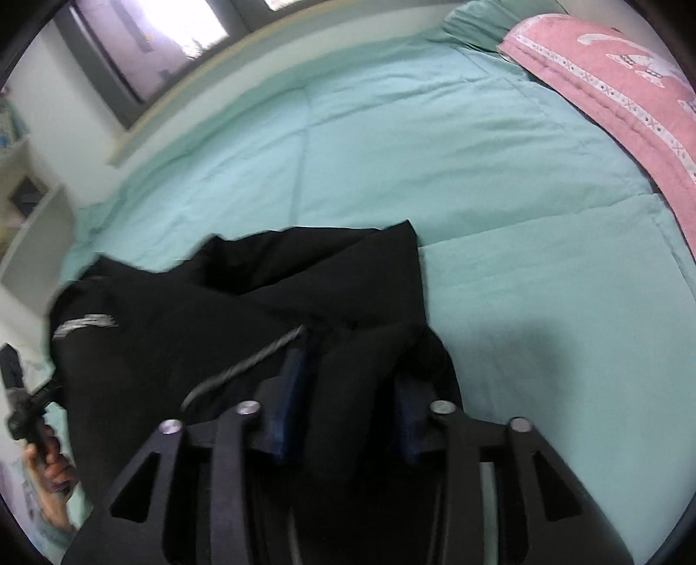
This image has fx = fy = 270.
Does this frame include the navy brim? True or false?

False.

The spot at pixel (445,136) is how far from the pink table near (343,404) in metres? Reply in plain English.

This photo doesn't show any pink table.

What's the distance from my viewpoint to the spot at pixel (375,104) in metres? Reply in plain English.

The spot at pixel (375,104) sits 0.393 m from the camera.

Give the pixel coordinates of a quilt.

(500,182)

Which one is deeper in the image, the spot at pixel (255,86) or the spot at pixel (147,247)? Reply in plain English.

When the spot at pixel (147,247) and the spot at pixel (255,86) are compared by camera distance, the farther is the spot at pixel (255,86).

